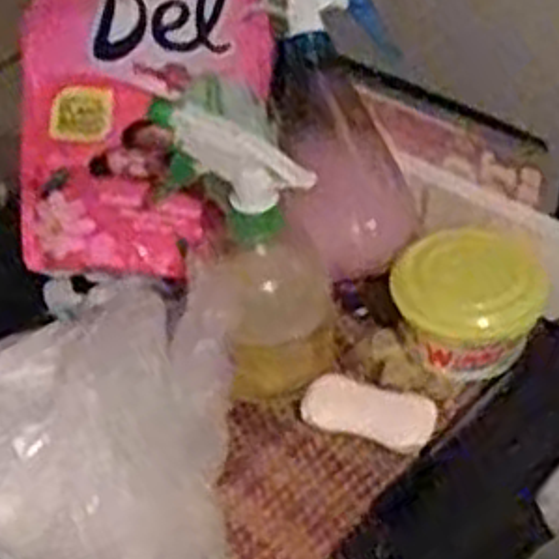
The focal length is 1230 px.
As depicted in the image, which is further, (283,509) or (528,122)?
(528,122)

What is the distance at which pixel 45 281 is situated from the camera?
0.832m

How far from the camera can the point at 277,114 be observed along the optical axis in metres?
0.860

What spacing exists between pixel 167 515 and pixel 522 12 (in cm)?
41.8

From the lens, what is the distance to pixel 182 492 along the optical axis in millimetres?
669

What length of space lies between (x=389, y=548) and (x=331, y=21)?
0.360 m

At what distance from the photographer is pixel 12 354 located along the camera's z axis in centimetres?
69.9

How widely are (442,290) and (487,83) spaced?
0.167 m

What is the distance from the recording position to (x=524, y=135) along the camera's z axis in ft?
2.789

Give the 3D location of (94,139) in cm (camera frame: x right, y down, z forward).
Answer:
(-12.0, -9.1, 82.6)

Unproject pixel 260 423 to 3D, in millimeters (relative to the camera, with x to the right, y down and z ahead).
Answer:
(-12, 90, 765)

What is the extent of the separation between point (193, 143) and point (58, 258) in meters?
0.155

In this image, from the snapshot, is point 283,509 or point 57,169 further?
point 57,169

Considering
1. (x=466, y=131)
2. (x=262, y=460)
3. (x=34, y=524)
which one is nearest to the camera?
(x=34, y=524)

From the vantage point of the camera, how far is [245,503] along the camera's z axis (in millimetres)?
742

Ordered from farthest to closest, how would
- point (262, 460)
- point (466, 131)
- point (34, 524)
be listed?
point (466, 131), point (262, 460), point (34, 524)

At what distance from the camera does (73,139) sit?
2.706 feet

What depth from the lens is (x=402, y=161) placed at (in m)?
0.838

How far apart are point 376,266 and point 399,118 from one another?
0.114 metres

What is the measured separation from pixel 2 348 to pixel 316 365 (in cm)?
19.5

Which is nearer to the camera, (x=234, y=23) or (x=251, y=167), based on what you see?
(x=251, y=167)

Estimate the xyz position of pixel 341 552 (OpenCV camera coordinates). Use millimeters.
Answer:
(36, 160, 712)

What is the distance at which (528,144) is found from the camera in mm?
838
